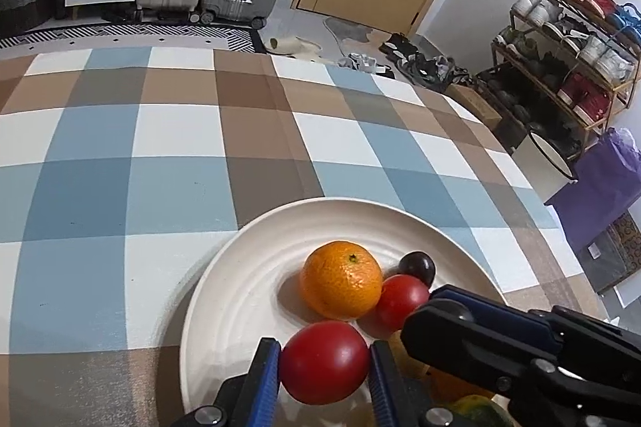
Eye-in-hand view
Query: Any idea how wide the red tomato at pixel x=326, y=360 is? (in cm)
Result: ~3.2 cm.
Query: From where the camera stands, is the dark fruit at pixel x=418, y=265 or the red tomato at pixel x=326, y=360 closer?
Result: The red tomato.
